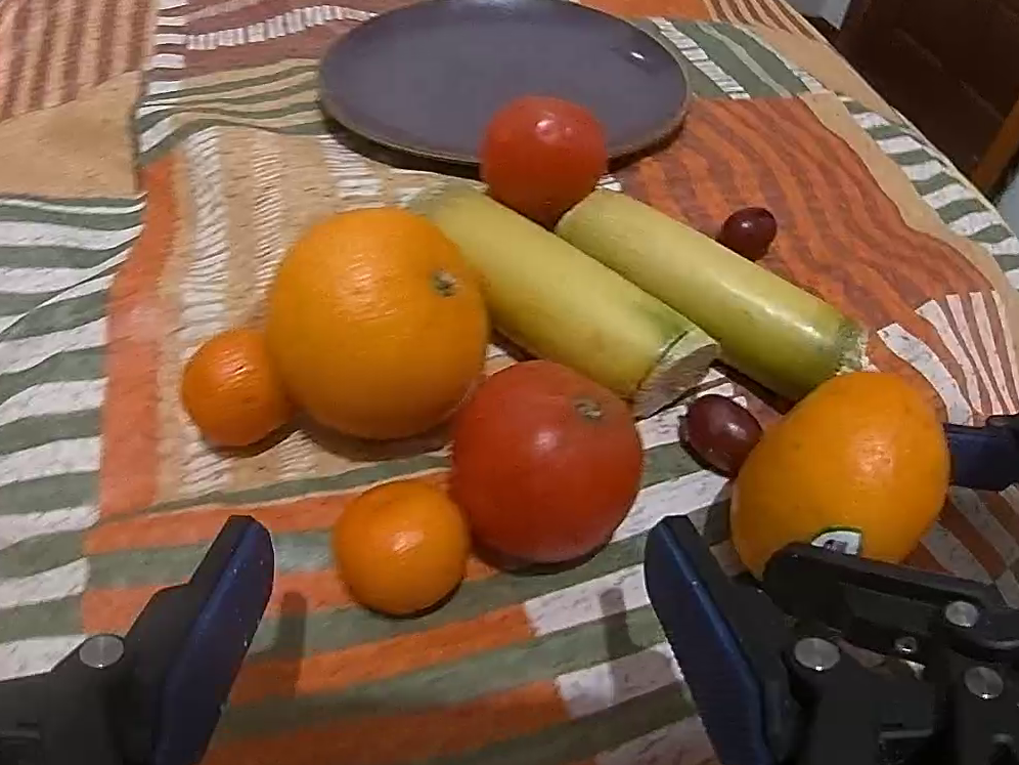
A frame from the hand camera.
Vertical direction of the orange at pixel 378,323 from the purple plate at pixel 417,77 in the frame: down
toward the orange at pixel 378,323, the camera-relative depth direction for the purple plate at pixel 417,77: closer
